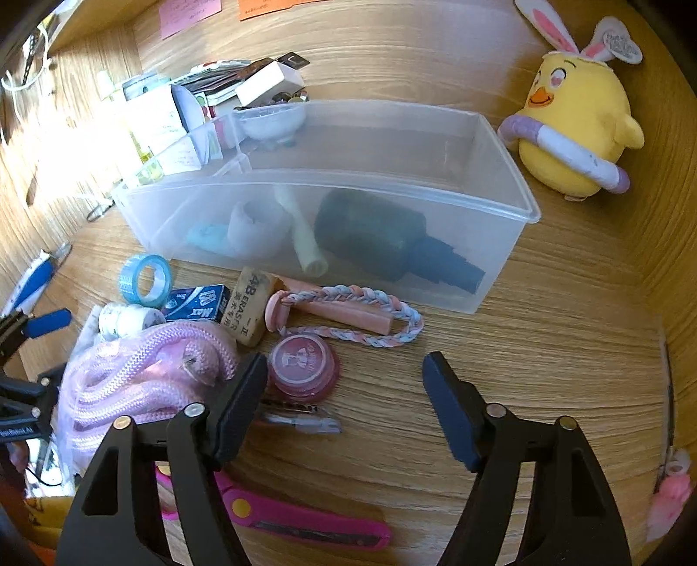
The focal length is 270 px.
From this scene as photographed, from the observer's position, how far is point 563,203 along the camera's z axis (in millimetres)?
206

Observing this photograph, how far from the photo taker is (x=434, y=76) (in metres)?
0.259

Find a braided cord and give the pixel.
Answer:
[377,297]

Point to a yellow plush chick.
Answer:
(575, 126)

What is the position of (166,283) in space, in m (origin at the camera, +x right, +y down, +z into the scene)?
(-0.125, -0.004, 0.162)

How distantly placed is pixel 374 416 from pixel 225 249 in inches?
5.12

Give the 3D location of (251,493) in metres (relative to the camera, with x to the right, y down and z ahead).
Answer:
(-0.039, 0.087, 0.086)

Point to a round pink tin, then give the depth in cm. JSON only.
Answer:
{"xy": [303, 364], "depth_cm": 11.6}

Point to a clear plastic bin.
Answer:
(501, 192)

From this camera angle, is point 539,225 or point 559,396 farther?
point 539,225

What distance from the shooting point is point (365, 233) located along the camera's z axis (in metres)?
0.116

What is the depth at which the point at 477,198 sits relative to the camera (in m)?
0.086

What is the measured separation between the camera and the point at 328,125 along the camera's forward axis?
21.6cm

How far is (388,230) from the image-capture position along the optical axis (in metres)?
0.111

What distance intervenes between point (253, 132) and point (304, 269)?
0.623ft

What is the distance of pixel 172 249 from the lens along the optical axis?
6.96 inches

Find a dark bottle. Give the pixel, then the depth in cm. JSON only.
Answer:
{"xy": [375, 235], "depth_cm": 11.5}

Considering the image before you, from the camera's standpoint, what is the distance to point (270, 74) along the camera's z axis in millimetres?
251

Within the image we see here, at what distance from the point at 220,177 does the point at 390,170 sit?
0.565 ft

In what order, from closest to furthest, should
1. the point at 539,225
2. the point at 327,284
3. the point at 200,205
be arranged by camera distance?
the point at 200,205
the point at 327,284
the point at 539,225

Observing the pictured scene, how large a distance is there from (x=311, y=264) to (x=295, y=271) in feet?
0.048
